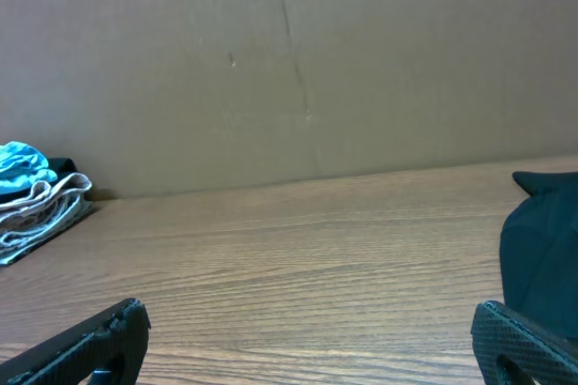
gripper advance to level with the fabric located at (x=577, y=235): 238 mm
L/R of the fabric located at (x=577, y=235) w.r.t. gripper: right
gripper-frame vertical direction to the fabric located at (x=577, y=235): down
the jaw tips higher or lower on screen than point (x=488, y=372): higher
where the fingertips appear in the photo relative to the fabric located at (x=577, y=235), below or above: below
